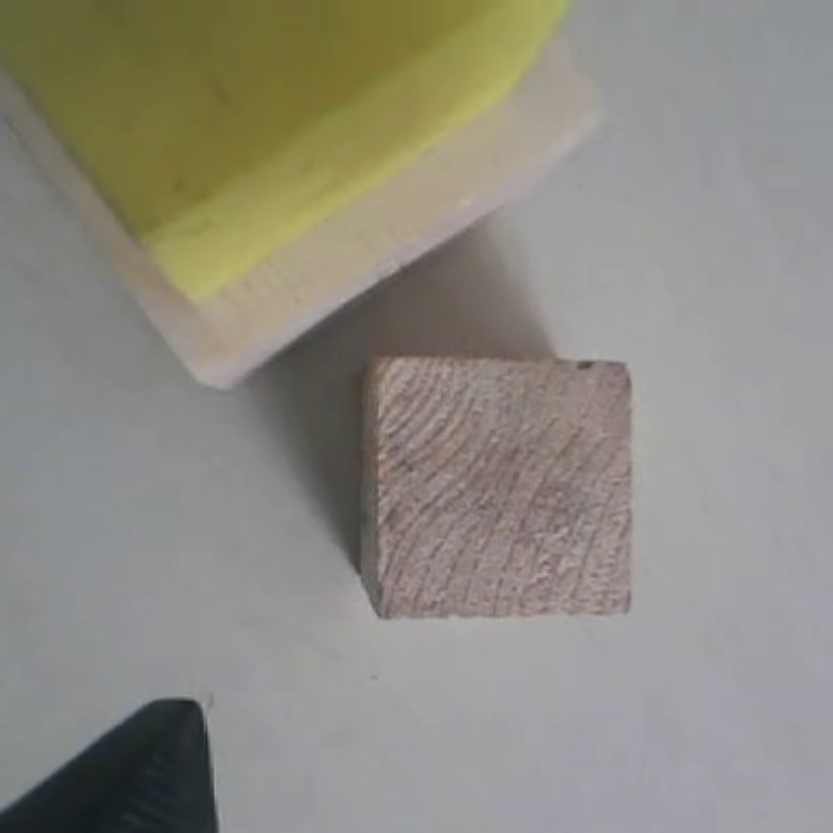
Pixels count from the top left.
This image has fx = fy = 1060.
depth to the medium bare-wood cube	8 inches
